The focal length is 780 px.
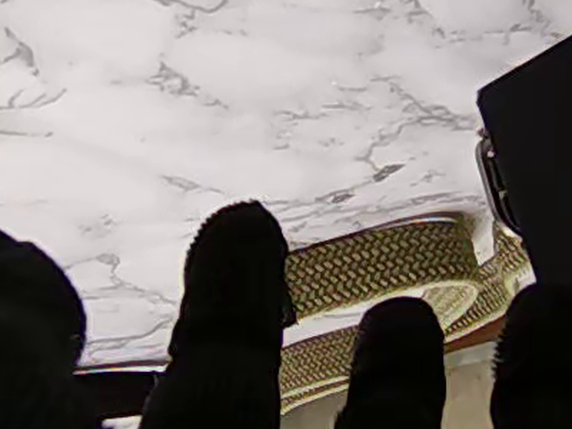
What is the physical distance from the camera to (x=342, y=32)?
21.5 cm

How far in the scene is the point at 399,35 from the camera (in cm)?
22.1

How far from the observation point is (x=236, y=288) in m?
0.118

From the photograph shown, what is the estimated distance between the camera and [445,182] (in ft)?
1.073

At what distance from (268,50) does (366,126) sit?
62mm

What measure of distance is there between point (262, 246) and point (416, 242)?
23.9cm

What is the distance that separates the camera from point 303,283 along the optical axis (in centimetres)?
36.3

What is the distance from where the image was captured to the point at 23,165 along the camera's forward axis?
0.821 ft

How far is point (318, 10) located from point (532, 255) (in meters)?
0.100

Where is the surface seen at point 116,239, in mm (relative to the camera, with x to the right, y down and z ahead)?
(-66, 10, 316)

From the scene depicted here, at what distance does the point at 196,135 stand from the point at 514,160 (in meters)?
0.102

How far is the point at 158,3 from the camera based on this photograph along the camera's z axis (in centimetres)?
19.0

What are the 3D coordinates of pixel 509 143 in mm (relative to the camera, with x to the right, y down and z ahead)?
(73, -23, 246)

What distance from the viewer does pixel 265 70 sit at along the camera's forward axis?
22.6 centimetres

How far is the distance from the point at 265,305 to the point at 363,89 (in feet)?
0.453

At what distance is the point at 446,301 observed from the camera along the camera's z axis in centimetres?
42.3

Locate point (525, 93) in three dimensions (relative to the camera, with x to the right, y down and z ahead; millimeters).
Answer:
(77, -39, 244)

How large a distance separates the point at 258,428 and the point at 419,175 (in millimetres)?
220

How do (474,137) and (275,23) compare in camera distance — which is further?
(474,137)
